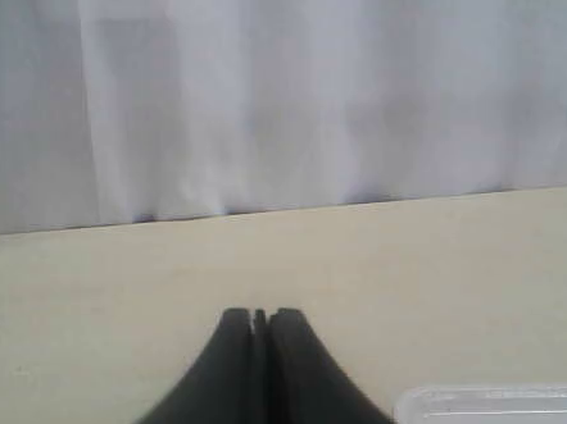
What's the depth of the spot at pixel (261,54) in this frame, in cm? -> ~63.4 cm
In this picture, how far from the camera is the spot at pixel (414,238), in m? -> ~0.620 m
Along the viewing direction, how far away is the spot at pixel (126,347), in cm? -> ~48.6 cm
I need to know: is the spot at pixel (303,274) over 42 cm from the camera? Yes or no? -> yes
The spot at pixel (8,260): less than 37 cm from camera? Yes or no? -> no
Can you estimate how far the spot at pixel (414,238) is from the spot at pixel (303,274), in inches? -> ~5.0 in
